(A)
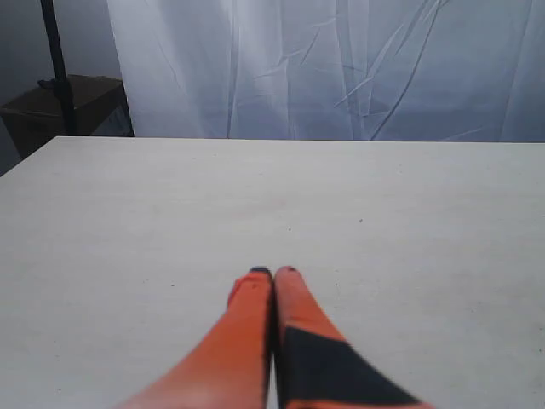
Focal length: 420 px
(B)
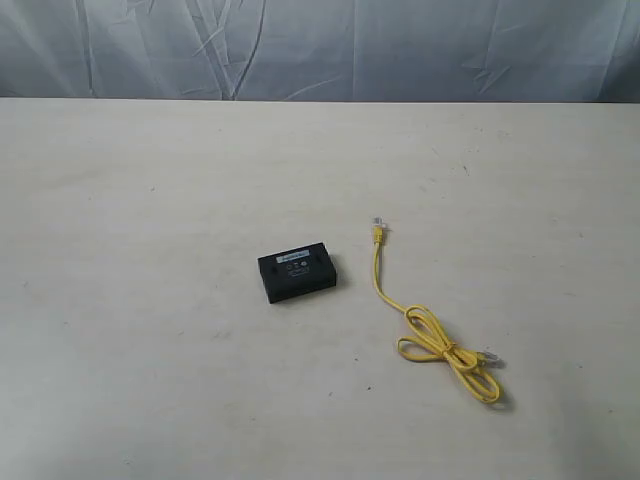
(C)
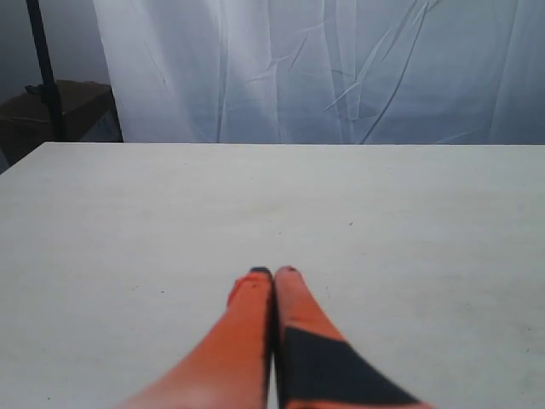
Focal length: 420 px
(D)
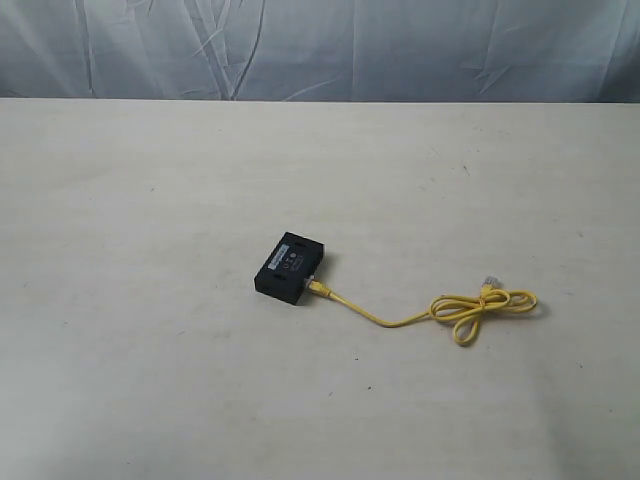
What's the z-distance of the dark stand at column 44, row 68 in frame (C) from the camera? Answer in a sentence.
I'd estimate 0.750 m.
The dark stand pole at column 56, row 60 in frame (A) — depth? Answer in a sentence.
The dark stand pole at column 56, row 60 in frame (A) sits about 0.752 m away.
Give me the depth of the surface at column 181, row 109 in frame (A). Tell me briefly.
About 0.812 m.
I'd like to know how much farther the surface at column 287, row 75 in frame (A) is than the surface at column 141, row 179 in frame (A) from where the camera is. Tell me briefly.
Around 0.197 m, I think.
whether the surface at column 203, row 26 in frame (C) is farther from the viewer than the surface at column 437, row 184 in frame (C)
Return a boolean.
True
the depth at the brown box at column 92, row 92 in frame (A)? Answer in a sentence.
The camera is 0.877 m from the brown box at column 92, row 92 in frame (A).
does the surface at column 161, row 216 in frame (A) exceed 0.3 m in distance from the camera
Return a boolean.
True
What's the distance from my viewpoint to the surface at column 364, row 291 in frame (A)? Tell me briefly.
Looks like 0.389 m.
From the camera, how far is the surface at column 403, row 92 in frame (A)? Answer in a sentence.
I'd estimate 0.793 m.
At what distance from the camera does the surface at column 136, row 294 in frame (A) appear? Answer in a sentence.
Its depth is about 0.390 m.
